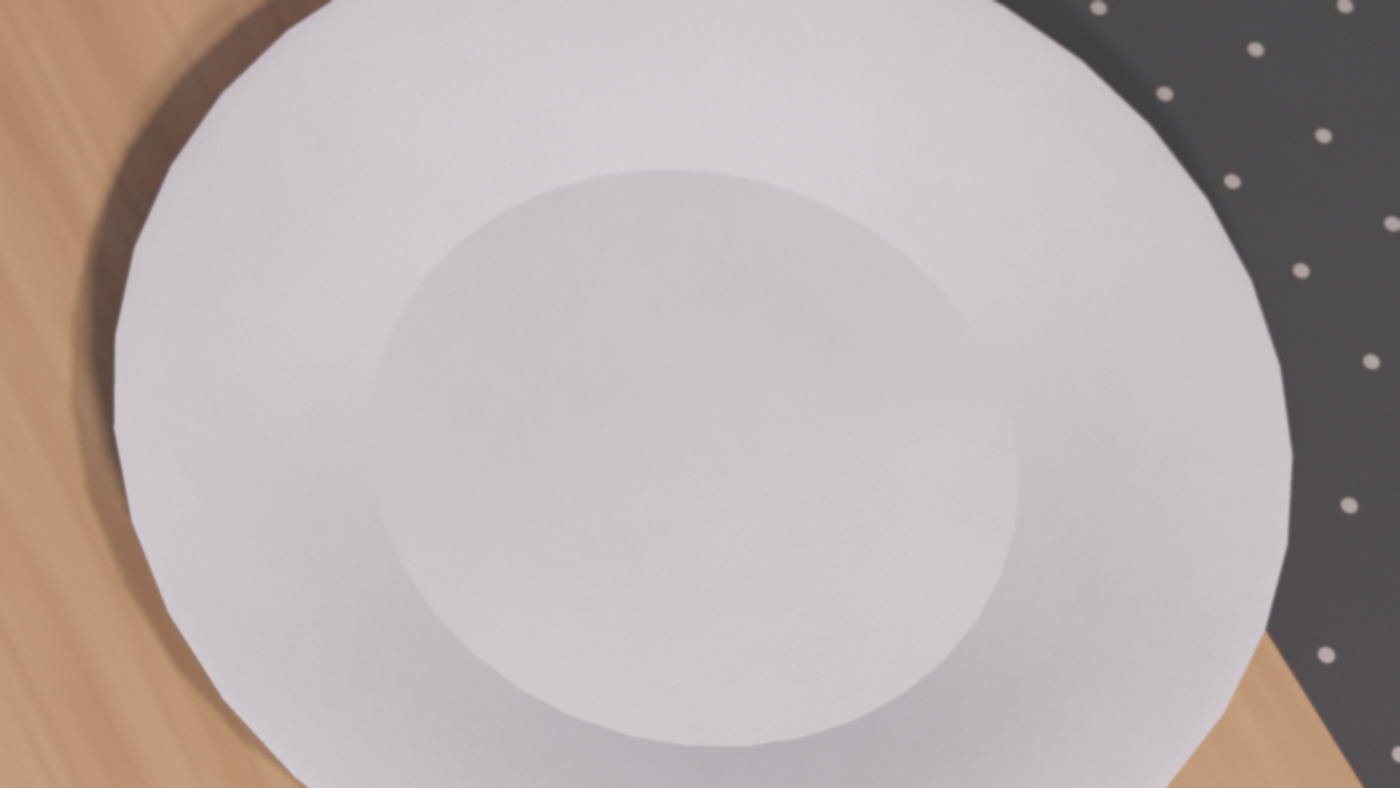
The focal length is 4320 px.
### Estimate the camera's range to the plate @ (699,404). In millimeters, please. No need to be exact.
roughly 620 mm

### what is distance of the point at (746,448) to the camera
In millimeters, please. No need to be exact.
roughly 617 mm

### I'd like the distance from the camera to the point at (433,122). In millimeters, please. No need to be exact.
roughly 628 mm

### How far does the point at (237,487) lie from the point of view of this shot? In millimeters, please. No need to be exact.
roughly 591 mm

### Kindly provide the distance between the plate @ (699,404) and the point at (898,617). In millimeters, please. No need to be exact.
roughly 43 mm

### What depth would a depth sensor at the camera report for the point at (1350,409)? In millimeters, please. No need to be exact.
roughly 641 mm

### does the point at (898,617) exceed 300 mm in distance from the camera
yes

### Along the viewing direction, how far away is the point at (982,607)? In millimeters, please. No need to be exact.
roughly 610 mm

